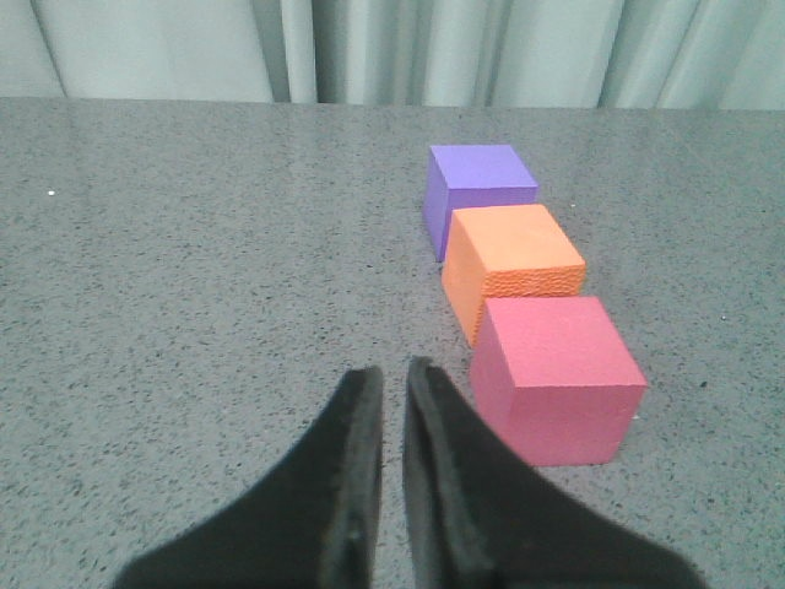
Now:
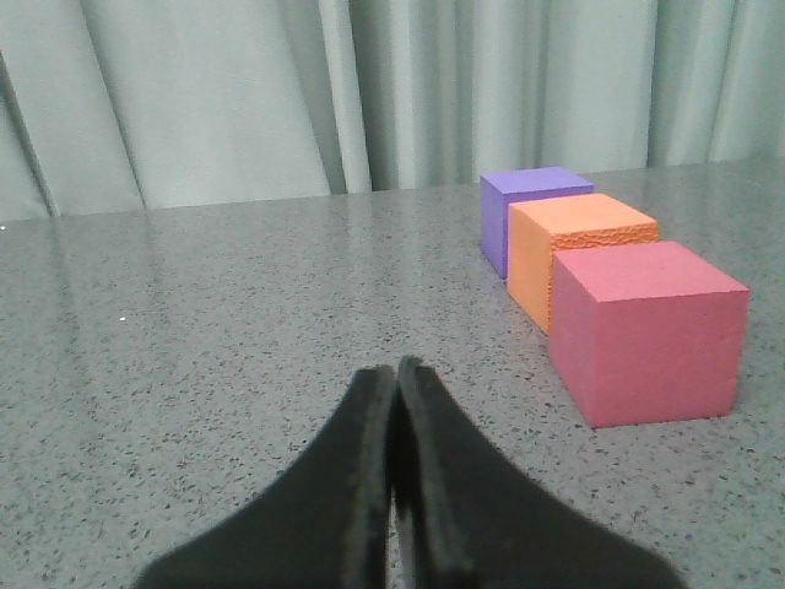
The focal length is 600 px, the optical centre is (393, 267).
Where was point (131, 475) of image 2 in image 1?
[75, 496]
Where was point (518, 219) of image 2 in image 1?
[458, 231]
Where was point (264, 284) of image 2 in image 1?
[200, 240]
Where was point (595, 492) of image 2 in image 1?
hidden
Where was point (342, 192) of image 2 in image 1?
[285, 98]
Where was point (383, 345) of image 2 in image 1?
[318, 344]
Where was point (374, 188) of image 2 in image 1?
[320, 97]
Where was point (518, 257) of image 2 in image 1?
[455, 261]
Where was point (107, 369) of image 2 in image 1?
[39, 351]
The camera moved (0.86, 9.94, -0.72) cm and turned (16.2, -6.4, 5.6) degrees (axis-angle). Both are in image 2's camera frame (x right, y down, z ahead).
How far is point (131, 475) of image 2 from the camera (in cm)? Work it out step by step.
In image 1: (75, 496)
Lens distortion: small
With the camera's turn undone = (75, 496) rotated by (-16.2, 6.4, -5.6) degrees = (145, 733)
Parallax in y = 733 - 475 = 258 px
Pixels from centre = 733 - 267 = 466 px
Depth = (focal length * move down - pixels from centre * move ahead) / parallax = (600 * 9.94 - 466 * (-0.72)) / 258 = (5964 - (-335.52)) / 258 = 6299.52 / 258 = 24.4 cm
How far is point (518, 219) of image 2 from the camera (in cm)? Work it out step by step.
In image 1: (458, 231)
Lens distortion: small
With the camera's turn undone = (458, 231) rotated by (-16.2, 6.4, -5.6) degrees = (534, 394)
Parallax in y = 394 - 219 = 175 px
Pixels from centre = 394 - 267 = 127 px
Depth = (focal length * move down - pixels from centre * move ahead) / parallax = (600 * 9.94 - 127 * (-0.72)) / 175 = (5964 - (-91.44)) / 175 = 6055.44 / 175 = 34.6 cm
